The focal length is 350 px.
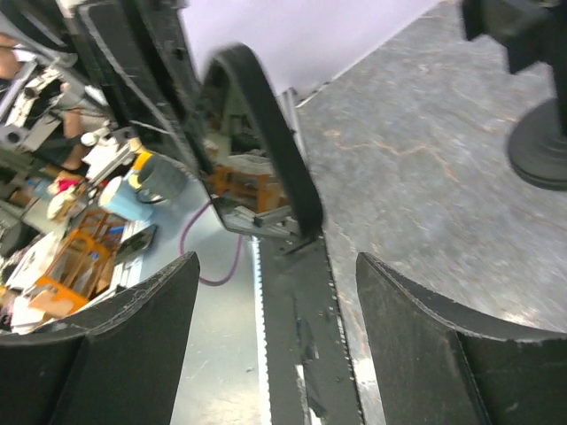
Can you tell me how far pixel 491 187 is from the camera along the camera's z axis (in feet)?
1.225

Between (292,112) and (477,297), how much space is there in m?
0.496

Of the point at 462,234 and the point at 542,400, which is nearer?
the point at 542,400

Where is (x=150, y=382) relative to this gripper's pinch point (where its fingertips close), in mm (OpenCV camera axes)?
(-35, 26, -54)

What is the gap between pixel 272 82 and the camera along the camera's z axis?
2.462ft

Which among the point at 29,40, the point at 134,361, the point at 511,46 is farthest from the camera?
the point at 29,40

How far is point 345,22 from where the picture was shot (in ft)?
2.170

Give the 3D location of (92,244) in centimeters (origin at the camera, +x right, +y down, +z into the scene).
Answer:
(-143.7, 23.9, 261.1)

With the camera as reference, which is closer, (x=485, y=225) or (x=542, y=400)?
(x=542, y=400)

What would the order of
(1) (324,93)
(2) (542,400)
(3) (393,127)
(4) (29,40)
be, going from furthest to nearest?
(1) (324,93)
(3) (393,127)
(4) (29,40)
(2) (542,400)

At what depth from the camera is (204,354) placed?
523mm

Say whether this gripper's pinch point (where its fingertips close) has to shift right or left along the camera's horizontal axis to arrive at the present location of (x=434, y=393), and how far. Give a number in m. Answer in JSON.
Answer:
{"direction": "right", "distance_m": 0.036}

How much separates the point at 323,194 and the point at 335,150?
8.4 centimetres

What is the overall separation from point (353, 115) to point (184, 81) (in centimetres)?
40.4

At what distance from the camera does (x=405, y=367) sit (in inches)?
3.70

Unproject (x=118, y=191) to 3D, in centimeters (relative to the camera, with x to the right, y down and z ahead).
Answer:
(-38.7, -5.1, 81.4)

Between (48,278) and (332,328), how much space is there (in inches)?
96.96

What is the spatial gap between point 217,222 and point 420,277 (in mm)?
415

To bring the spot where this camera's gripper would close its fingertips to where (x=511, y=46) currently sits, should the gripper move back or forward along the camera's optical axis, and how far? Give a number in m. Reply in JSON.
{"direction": "forward", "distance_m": 0.073}

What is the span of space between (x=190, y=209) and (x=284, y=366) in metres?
0.452

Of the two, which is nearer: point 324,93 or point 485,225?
point 485,225

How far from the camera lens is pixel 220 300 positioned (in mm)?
563

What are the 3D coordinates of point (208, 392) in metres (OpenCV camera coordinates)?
(-0.103, 0.251, 0.482)

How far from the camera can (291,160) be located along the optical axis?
0.116 m

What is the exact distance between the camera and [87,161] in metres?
1.412

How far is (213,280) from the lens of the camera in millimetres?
601

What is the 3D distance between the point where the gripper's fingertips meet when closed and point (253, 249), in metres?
0.428
